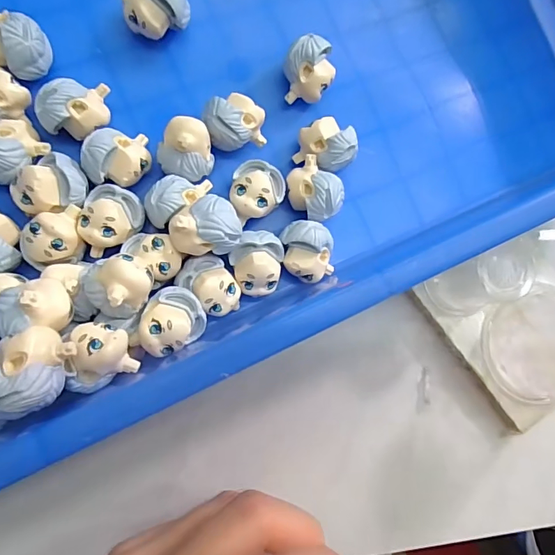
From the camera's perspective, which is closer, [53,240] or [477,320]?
[53,240]

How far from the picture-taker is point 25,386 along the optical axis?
134 mm

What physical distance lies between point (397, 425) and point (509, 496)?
0.07m

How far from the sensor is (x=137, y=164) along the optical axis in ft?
0.61

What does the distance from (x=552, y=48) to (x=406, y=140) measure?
104 mm

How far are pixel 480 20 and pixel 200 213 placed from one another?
0.632 ft

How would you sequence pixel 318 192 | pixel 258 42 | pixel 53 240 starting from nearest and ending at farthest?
pixel 53 240 < pixel 318 192 < pixel 258 42

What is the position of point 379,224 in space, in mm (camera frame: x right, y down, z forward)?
(51, -27, 222)

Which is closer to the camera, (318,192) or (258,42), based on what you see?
(318,192)

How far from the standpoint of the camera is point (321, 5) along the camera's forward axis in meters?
0.22

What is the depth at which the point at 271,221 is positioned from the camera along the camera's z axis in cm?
20.7

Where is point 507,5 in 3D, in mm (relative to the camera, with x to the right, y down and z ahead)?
(127, -150, 244)

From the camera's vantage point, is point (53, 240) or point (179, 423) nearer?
point (53, 240)

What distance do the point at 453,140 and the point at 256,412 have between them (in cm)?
16.9

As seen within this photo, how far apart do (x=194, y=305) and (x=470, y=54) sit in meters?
0.20

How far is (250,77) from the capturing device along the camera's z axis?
21.4cm

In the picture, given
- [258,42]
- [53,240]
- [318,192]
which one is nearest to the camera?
[53,240]

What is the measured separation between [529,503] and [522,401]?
0.181ft

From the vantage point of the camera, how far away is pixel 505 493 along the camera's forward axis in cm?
22.7

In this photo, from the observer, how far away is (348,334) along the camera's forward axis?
0.22 meters

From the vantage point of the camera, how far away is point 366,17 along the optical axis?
22.8 cm

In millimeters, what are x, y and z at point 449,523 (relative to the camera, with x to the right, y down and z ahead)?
(86, 123, 222)

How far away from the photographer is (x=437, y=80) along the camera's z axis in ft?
0.76
